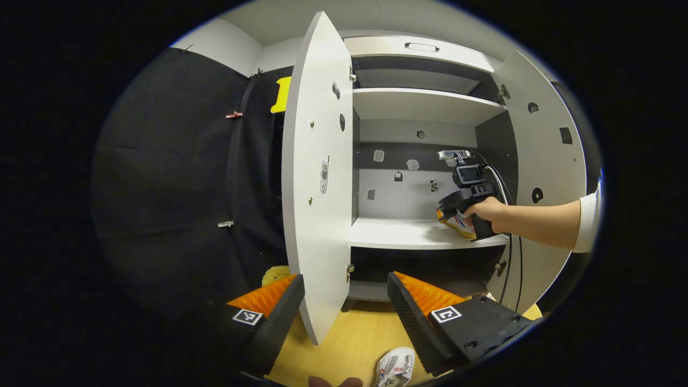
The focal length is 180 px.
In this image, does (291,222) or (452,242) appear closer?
(291,222)

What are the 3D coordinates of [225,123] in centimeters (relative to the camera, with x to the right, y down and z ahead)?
(-69.3, -47.8, 74.7)

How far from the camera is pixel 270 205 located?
878 millimetres

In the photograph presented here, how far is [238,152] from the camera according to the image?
0.819 metres

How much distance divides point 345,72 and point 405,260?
745 millimetres

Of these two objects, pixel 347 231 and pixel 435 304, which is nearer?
pixel 435 304

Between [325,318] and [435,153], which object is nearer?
[325,318]

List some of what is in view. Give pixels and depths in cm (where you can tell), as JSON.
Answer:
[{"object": "floor", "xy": [349, 344]}, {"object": "cabinet", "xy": [322, 177], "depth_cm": 23.2}]

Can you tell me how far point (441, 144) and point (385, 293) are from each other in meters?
0.638

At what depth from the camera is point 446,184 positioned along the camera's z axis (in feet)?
1.943

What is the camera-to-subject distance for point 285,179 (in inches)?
6.46

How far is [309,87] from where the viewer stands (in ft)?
0.558

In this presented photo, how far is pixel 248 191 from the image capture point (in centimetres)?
86.8

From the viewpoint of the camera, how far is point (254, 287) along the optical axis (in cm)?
87.0

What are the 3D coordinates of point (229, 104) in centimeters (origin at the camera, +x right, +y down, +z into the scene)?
(-69.9, -63.3, 73.1)

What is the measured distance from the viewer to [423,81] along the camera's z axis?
1.629ft

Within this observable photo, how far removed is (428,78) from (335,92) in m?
0.512

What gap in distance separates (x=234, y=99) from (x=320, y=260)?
115.6 cm
